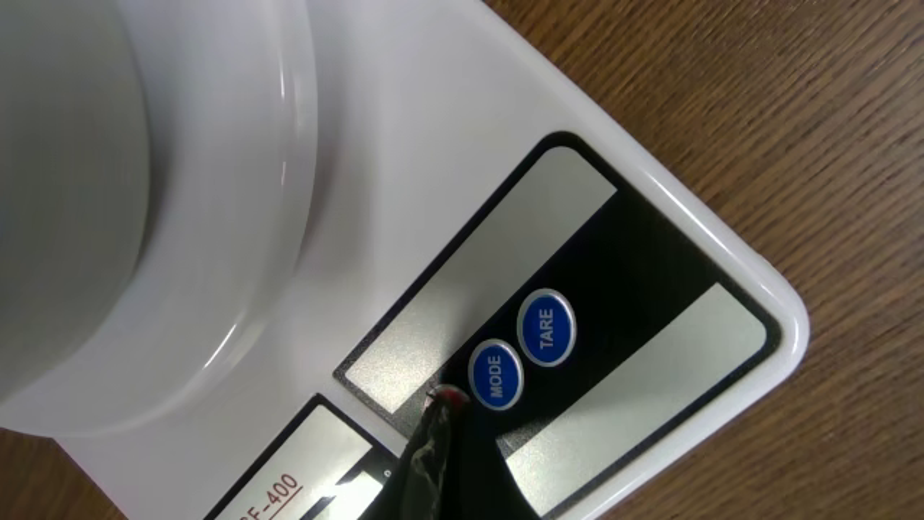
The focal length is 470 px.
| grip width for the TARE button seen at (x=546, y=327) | 11 mm |
